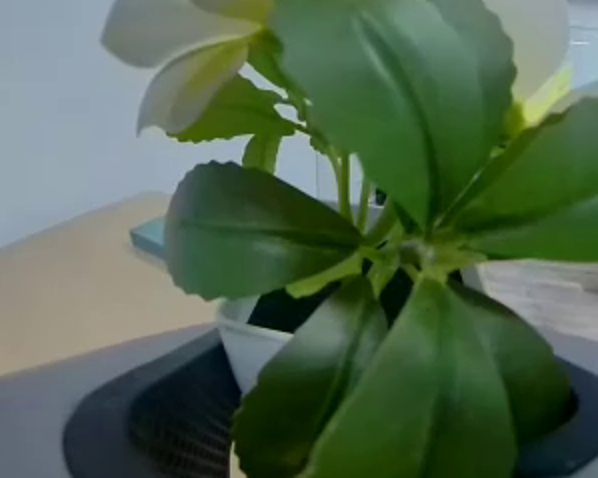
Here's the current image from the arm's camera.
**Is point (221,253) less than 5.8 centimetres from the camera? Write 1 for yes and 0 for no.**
0

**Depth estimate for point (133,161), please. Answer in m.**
0.899 metres

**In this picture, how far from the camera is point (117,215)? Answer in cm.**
76.9 centimetres

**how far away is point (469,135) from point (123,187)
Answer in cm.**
102.3 centimetres

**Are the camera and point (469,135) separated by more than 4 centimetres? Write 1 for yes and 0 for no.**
1

